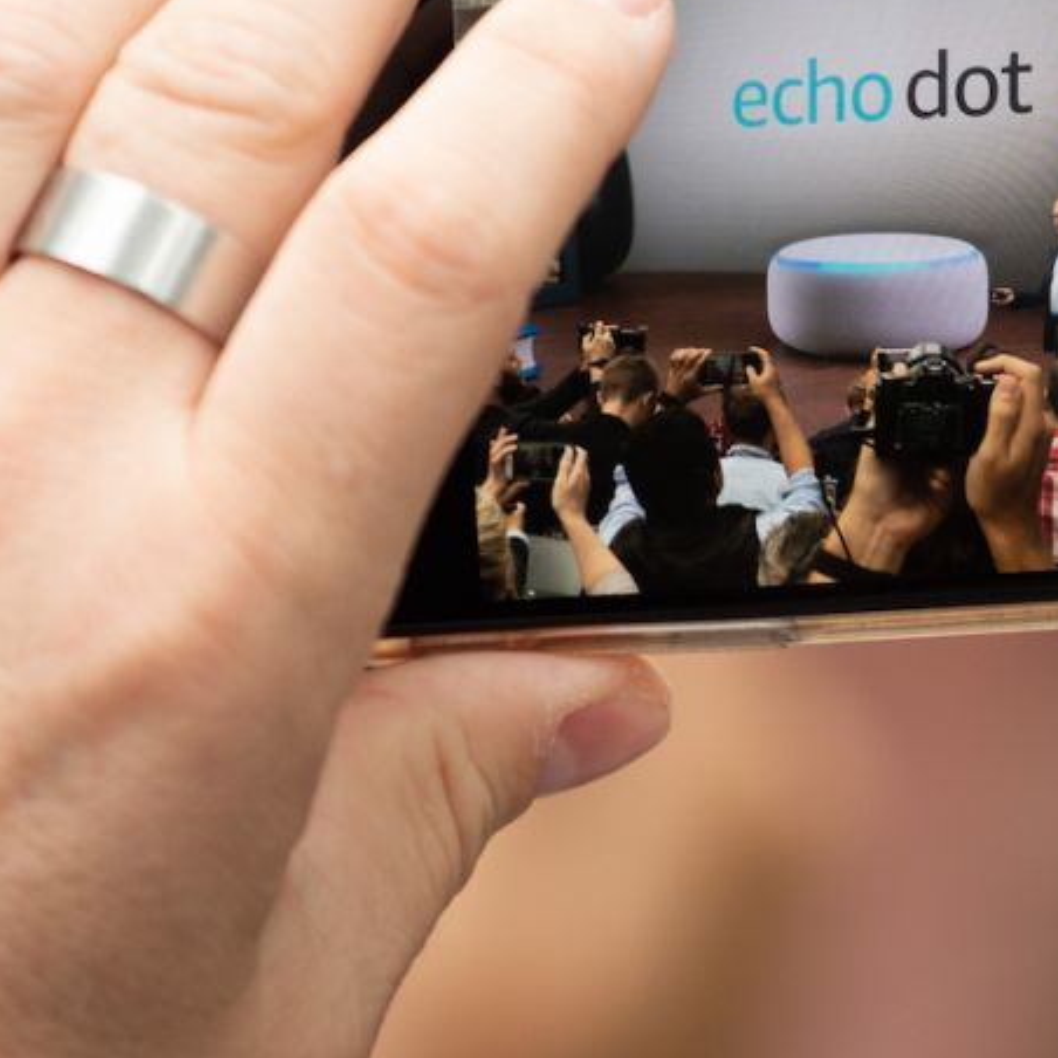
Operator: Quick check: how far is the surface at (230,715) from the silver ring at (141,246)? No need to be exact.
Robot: about 4 centimetres
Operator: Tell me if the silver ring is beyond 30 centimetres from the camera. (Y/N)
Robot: N
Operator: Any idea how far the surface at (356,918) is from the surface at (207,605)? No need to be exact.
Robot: about 4 centimetres
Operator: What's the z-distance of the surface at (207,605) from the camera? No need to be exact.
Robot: about 19 centimetres
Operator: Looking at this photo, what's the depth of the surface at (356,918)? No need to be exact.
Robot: about 22 centimetres
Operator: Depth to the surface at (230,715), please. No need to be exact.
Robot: about 19 centimetres
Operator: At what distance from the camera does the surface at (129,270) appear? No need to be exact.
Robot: about 19 centimetres
